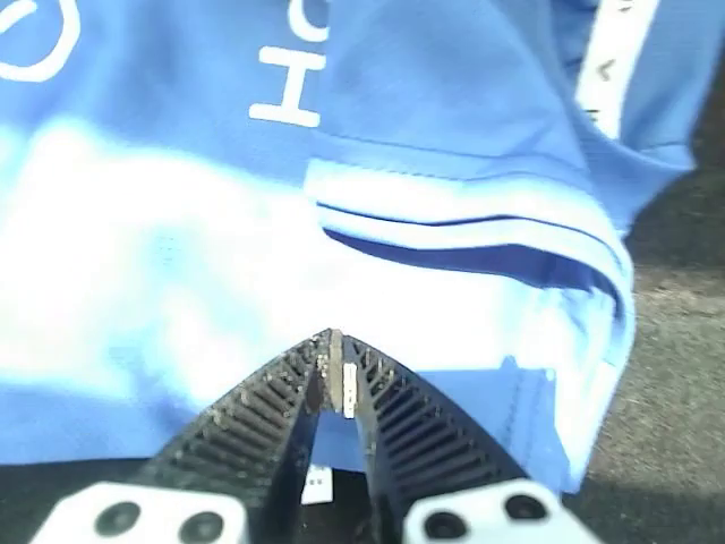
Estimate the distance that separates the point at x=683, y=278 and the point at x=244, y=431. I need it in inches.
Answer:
5.4
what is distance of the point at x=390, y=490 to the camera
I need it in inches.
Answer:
3.3
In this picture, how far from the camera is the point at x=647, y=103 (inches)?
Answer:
5.8
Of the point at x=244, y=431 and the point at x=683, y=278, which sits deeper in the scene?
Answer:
point at x=683, y=278
